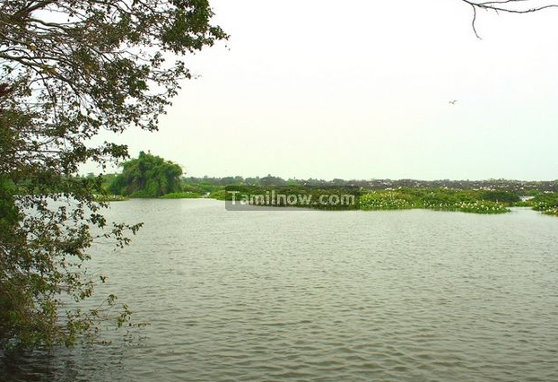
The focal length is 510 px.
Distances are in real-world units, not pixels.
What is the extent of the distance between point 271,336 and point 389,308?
4.20 m

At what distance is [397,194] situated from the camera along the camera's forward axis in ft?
231

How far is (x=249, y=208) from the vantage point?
67.4m

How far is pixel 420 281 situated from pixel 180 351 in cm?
1023

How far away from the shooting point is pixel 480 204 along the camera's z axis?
57.2m

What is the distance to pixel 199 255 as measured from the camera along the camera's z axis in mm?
24853

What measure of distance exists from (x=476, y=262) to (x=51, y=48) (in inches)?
766

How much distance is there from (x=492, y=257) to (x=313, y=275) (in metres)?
9.54

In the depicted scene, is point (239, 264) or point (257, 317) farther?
point (239, 264)

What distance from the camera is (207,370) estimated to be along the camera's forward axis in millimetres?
10146

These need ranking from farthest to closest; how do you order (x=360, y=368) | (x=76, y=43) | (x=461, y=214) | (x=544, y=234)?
(x=461, y=214)
(x=544, y=234)
(x=360, y=368)
(x=76, y=43)

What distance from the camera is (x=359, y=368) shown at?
33.5 feet

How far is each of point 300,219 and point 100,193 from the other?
37582 millimetres

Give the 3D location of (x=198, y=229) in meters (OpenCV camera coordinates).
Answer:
(-5.95, 2.84, 37.83)

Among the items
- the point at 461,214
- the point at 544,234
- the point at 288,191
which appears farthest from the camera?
the point at 288,191

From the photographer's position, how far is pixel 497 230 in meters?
35.1

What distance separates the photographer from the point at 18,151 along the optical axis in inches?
344

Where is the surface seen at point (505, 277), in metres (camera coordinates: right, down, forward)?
(8.61, 3.29, 18.99)

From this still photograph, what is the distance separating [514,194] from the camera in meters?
70.3

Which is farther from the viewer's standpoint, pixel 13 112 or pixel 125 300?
pixel 125 300

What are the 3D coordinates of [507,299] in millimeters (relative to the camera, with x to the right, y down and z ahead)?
(7204, 3413, 15756)

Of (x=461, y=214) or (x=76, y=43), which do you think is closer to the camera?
(x=76, y=43)

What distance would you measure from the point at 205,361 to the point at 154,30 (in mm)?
6634
